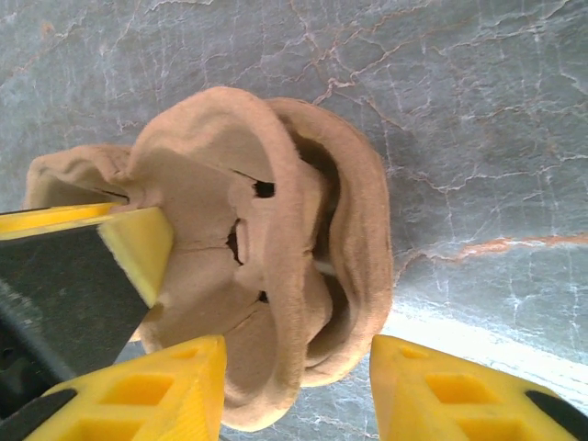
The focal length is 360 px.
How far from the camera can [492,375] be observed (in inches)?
2.73

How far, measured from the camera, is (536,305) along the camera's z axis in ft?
0.491

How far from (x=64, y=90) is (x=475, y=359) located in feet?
1.152

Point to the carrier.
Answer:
[276, 239]

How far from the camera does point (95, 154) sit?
5.80 inches

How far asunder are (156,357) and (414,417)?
0.053 meters

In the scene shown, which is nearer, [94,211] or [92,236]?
[92,236]

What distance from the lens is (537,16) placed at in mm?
138

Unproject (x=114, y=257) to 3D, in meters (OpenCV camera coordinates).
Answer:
(-0.061, 0.013, 0.120)

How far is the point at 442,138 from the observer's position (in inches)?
6.30

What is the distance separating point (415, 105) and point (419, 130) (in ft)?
0.039

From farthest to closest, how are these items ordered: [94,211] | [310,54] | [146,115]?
[146,115]
[310,54]
[94,211]

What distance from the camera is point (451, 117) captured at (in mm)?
157

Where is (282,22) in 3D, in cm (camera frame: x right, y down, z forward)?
(-0.8, -10.5, 19.2)

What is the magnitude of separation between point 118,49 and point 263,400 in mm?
264

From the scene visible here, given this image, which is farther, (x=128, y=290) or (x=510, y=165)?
(x=510, y=165)

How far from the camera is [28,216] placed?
15.2 centimetres

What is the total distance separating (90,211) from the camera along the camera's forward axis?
16.2cm
